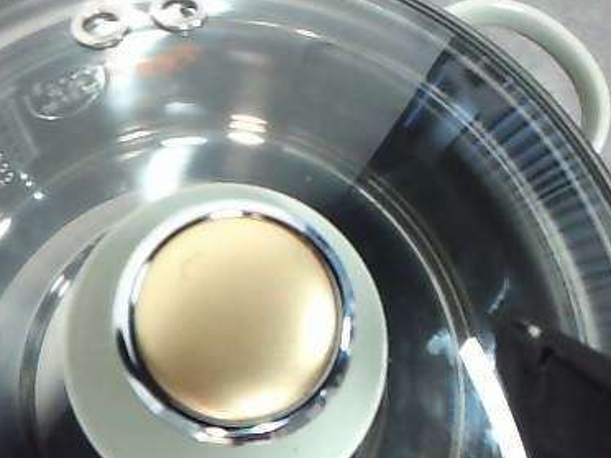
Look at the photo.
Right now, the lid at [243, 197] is 1.2 inches from the gripper tips.
